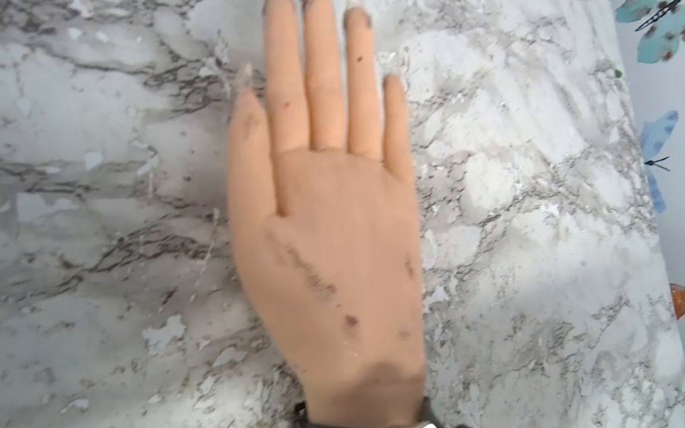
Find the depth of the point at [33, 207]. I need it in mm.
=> 151
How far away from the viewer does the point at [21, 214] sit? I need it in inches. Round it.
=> 6
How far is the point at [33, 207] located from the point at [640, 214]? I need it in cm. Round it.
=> 61
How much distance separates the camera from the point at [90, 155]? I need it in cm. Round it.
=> 16
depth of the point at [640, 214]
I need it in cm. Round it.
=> 50
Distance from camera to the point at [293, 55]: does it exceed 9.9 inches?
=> No
